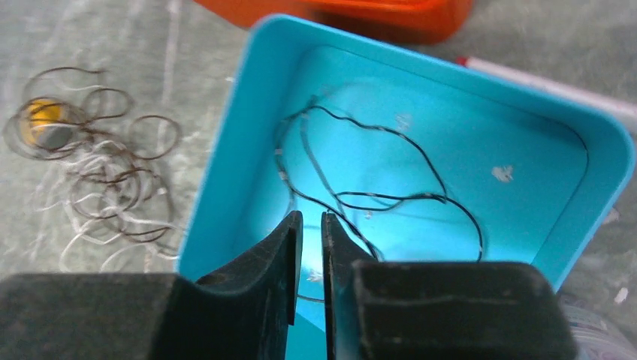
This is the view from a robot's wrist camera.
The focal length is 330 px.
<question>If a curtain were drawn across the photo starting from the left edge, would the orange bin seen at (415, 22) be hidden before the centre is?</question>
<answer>No.</answer>
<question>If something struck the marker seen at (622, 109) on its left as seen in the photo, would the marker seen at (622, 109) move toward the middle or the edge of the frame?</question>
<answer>The edge.</answer>
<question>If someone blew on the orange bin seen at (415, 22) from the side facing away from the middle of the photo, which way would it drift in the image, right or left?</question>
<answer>Left.</answer>
